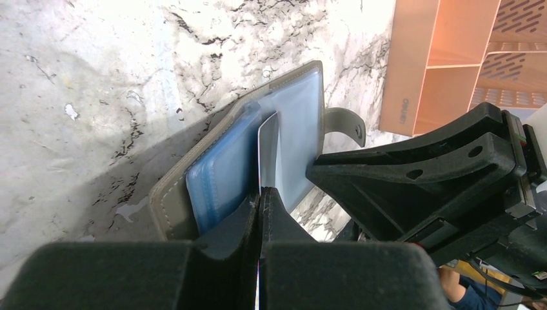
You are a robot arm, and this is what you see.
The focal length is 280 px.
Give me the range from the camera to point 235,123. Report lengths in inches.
5.1 in.
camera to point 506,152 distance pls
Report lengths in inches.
Around 5.2 in.
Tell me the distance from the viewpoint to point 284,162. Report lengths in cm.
Roughly 18.4 cm from the viewpoint.
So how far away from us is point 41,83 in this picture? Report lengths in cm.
About 8.0 cm from the camera.
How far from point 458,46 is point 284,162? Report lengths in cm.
28.1 cm or so.
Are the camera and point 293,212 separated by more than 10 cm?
yes
